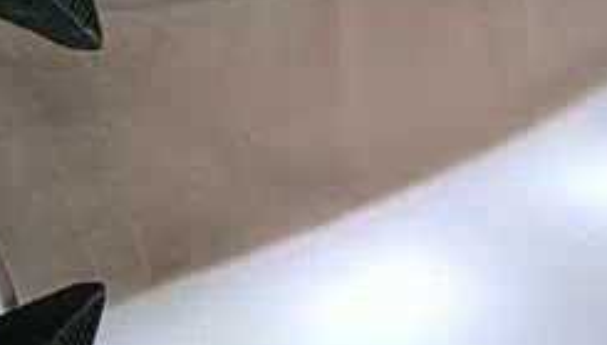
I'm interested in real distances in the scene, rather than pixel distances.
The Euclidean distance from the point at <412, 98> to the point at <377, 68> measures 46 mm.
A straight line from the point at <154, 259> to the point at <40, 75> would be 121 mm long.
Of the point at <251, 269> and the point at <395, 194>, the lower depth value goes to the point at <251, 269>.
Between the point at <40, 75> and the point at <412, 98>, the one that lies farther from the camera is the point at <412, 98>.
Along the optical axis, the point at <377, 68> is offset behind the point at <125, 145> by 106 mm.
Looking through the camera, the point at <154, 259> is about 321 mm away.
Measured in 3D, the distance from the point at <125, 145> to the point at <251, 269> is 133 mm.
